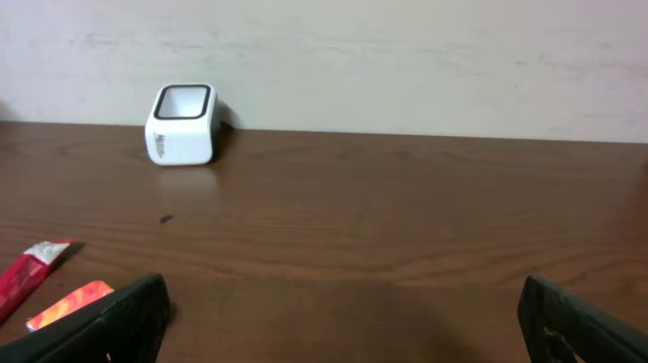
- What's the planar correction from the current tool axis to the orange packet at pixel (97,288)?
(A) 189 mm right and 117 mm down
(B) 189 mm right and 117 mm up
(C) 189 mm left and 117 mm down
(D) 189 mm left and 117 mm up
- (C) 189 mm left and 117 mm down
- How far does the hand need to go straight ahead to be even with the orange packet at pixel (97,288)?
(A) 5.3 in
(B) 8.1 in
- (A) 5.3 in
